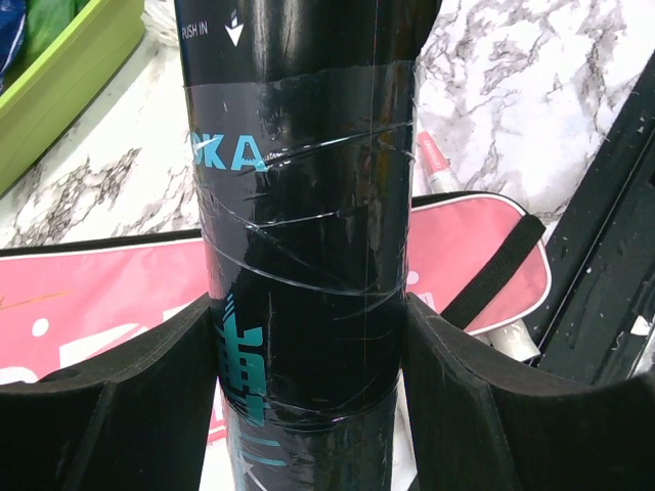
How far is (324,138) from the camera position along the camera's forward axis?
0.091 m

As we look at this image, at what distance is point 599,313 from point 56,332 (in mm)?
450

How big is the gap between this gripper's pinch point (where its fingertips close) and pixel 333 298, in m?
0.046

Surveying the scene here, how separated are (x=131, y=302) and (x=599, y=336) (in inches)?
15.12

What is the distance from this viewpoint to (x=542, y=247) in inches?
11.21

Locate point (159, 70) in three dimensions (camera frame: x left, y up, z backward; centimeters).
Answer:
(18.5, 19.5, -42.9)

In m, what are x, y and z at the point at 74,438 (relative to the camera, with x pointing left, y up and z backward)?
(0.038, -0.028, -0.059)

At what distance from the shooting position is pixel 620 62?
0.377m

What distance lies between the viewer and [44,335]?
1.116 ft

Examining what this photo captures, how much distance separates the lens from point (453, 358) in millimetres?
85

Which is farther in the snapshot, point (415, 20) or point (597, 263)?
point (597, 263)

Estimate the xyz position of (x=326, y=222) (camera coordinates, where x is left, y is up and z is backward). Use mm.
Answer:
(1, 7, -98)

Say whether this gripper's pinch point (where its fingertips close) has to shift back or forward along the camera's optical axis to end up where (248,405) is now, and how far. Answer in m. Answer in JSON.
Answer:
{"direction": "back", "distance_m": 0.032}

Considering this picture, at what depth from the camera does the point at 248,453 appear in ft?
0.404

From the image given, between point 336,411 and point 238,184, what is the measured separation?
0.069 m

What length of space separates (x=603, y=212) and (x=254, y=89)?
35.7cm

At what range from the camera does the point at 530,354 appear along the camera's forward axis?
0.950ft

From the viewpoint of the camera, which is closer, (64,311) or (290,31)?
(290,31)

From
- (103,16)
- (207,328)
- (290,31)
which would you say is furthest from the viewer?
(103,16)

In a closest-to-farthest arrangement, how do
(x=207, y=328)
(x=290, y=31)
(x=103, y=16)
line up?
(x=290, y=31) → (x=207, y=328) → (x=103, y=16)

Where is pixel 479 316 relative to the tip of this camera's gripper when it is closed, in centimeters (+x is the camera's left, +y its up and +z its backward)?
(-10.9, -2.7, -12.7)

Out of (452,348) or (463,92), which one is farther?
(463,92)

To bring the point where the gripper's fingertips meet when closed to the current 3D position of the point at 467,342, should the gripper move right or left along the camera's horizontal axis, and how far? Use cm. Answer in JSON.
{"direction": "right", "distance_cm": 3.9}

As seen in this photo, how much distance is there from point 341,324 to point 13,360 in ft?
1.186

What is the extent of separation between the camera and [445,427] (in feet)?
0.285

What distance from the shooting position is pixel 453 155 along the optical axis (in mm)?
367

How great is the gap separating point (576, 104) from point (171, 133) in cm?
39.3
